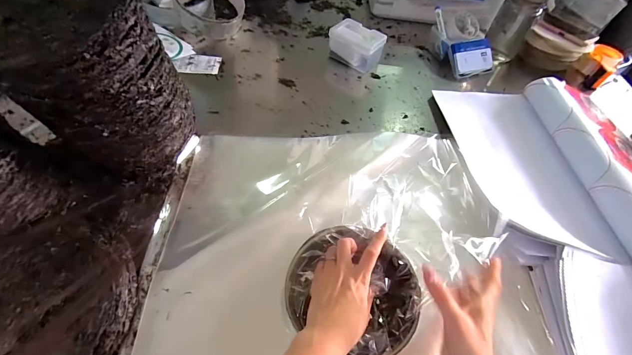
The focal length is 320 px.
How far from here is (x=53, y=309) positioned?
1.282 feet

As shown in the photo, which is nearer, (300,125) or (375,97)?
(300,125)

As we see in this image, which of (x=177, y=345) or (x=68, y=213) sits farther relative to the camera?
(x=68, y=213)

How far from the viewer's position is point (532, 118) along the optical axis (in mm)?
735

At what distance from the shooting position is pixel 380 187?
1.690 ft

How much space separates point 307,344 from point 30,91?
16.74 inches

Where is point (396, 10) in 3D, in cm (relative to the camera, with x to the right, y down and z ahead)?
(25.2, -51.9, 97.5)

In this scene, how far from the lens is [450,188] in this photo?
59.1 cm

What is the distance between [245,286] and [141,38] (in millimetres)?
368

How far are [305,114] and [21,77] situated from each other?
46.5 cm

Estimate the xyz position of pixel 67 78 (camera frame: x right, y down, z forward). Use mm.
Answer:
(-283, -113, 368)

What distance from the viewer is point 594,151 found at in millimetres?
630

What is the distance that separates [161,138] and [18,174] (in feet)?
0.633

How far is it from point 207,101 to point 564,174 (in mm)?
784

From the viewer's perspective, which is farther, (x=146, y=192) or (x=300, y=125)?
(x=300, y=125)

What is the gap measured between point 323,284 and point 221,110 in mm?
459

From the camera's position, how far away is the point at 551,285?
48.4cm

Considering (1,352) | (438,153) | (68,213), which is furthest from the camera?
(438,153)

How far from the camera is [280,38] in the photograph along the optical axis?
877 mm

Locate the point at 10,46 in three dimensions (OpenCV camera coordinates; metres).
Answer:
(-0.334, -0.144, 0.354)

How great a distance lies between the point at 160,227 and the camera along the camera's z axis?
0.499 metres

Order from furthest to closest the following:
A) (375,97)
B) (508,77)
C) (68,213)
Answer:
(508,77)
(375,97)
(68,213)

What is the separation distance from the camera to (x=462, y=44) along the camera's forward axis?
0.832 metres
